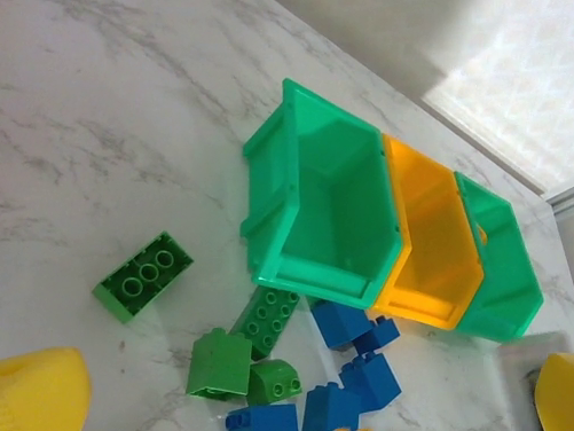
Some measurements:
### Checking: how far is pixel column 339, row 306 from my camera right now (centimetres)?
38.8

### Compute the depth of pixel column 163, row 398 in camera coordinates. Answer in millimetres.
299

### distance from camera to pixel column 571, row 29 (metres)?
0.624

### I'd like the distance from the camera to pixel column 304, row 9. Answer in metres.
0.635

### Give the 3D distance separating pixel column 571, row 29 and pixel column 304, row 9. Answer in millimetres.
380

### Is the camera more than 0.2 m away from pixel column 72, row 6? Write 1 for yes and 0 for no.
1

